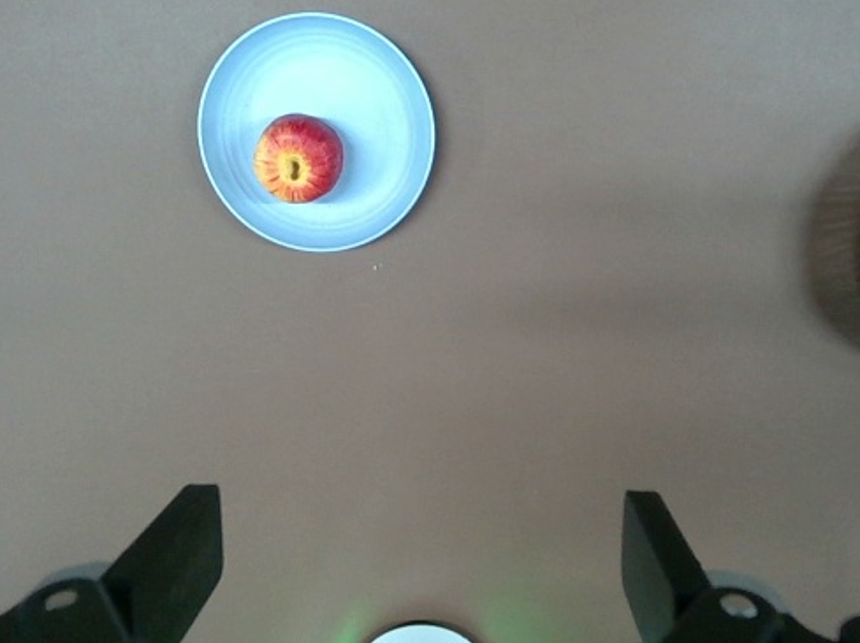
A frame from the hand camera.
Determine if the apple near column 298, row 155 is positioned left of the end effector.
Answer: yes
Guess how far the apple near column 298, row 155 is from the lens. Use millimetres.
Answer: roughly 534 millimetres
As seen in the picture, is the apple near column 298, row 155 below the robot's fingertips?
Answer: no
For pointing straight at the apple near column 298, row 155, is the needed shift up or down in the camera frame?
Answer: up
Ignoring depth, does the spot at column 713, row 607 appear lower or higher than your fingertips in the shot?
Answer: lower
